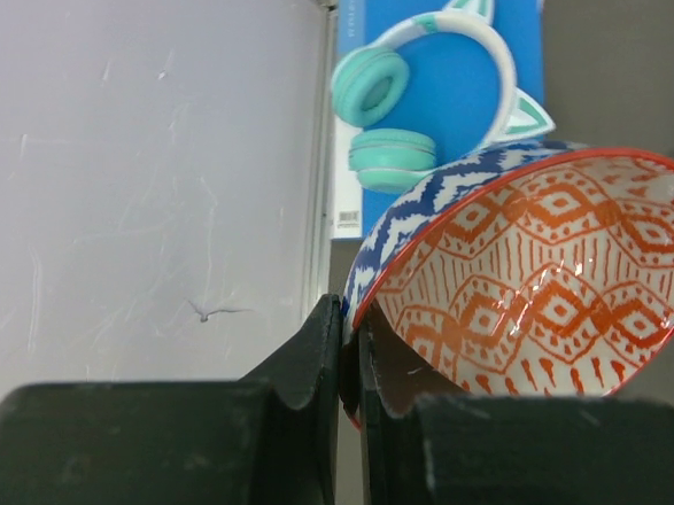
the depth at the bowl at (548, 267)? Use centimeters. Roughly is fine. Say it as you would aloud. Answer: Seventeen centimetres.
how far past the spot at pixel (154, 313) is the spot at pixel (243, 292), depth-wise
Use centimeters. Roughly is fine. Say it as you would aloud. Answer: Nine centimetres.
Give the depth of the spot at pixel (417, 62) relative to the camera. Use centimeters. Roughly is fine. Say it as you would aloud. Answer: Forty-nine centimetres.
For this image, determine the depth of the spot at pixel (121, 76). Use centimeters. Roughly is fine. Say it as you would aloud. Answer: Forty-four centimetres.
